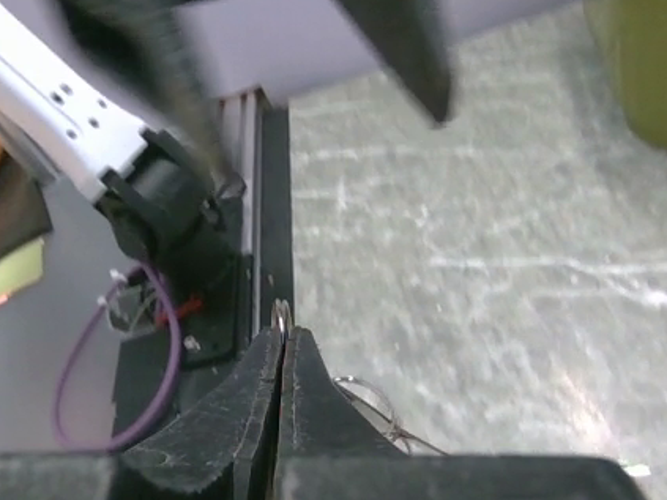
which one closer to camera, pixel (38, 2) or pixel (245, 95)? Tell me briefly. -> Pixel (38, 2), it seems.
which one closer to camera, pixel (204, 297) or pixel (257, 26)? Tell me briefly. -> Pixel (204, 297), it seems.
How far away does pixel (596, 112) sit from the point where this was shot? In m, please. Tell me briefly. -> I'd estimate 0.564 meters.
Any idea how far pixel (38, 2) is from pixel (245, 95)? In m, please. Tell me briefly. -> It's about 0.250 meters.
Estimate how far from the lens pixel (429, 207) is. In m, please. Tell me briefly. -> Roughly 0.554 meters.
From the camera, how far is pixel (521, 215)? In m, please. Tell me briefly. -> 0.513 meters, roughly.
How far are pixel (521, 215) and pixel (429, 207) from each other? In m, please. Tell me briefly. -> It's about 0.080 meters.
